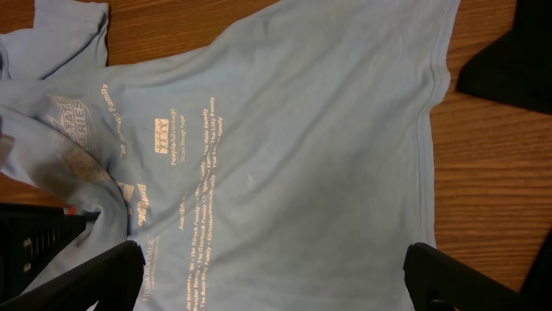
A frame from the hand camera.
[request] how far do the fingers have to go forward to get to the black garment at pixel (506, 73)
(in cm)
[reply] The black garment at pixel (506, 73) is 20.3 cm ahead.
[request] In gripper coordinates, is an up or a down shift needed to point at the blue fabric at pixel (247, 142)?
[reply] For pointing at the blue fabric at pixel (247, 142), the required vertical shift in gripper coordinates is down.
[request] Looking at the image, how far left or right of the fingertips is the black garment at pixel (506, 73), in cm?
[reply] Something like 22.2 cm to the right.
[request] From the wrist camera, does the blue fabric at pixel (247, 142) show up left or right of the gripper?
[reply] Left for the blue fabric at pixel (247, 142).
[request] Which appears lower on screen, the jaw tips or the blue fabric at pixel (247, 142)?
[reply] The jaw tips are lower in the photo.
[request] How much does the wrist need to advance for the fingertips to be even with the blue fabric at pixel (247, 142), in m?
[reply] I'd say 0.217 m.
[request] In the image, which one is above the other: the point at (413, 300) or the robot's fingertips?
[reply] In the image, the robot's fingertips are above the point at (413, 300).
